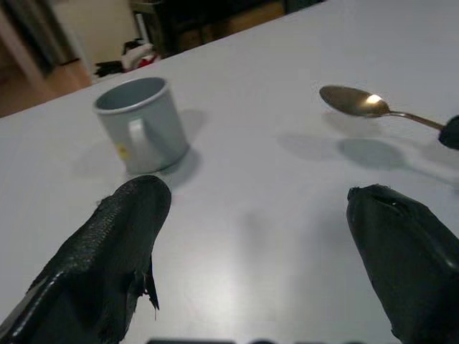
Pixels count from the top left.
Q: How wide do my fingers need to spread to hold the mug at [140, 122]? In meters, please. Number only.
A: 0.074
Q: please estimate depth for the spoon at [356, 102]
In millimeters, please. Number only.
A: 257
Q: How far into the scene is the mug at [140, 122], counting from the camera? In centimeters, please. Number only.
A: 27.3
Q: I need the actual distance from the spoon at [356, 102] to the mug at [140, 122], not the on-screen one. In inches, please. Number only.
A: 7.7
